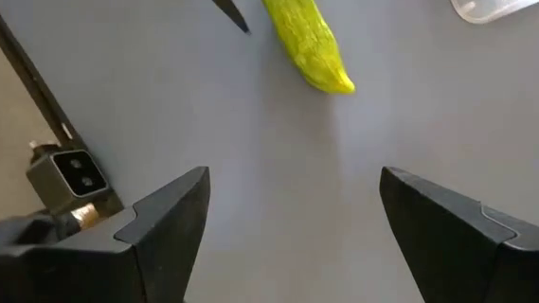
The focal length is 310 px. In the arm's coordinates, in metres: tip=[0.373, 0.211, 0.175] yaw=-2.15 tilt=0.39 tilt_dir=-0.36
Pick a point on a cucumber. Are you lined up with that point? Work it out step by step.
Cucumber: pixel (304, 28)
Spot straight below the gripper: (303, 156)
Offset right in the image: about 0.000 m
Offset up in the image: about 0.105 m
Image right, in the arm's axes = (cos(yaw), sin(yaw)) = (cos(-2.15), sin(-2.15)) = (-0.547, -0.837)
Image up, in the arm's axes = (-sin(yaw), cos(yaw)) = (0.837, -0.547)
Move = offset right * image right + offset up * image up = 0.000 * (-0.547, -0.837) + 0.105 * (0.837, -0.547) = (0.088, -0.057) m
New position = tip + move = (0.373, 0.211) + (0.088, -0.057) = (0.461, 0.154) m
Distance to move = sqrt(0.088^2 + (-0.057)^2) = 0.105 m
Lined up (within 0.02 m)? 0.105 >= 0.02, so no
